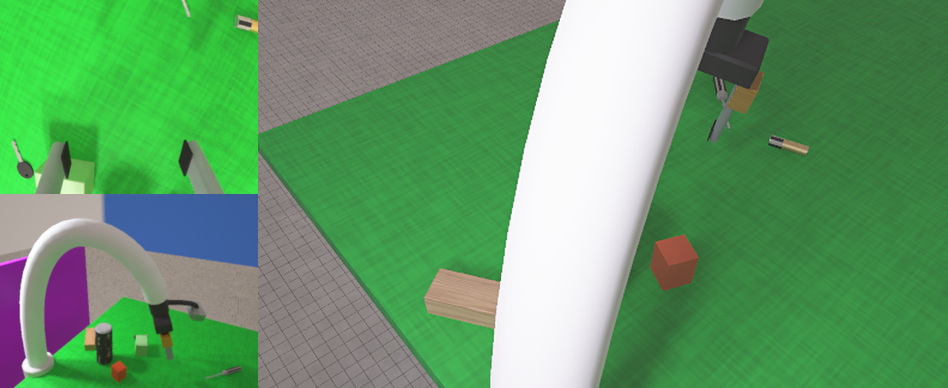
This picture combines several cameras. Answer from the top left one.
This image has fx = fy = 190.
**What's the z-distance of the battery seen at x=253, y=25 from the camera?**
Around 172 mm.

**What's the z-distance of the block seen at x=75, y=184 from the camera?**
Around 177 mm.

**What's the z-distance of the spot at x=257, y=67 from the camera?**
Around 192 mm.

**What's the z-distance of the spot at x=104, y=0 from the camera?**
Around 192 mm.

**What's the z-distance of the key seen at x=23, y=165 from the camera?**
Around 227 mm.

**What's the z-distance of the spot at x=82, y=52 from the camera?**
Around 202 mm.

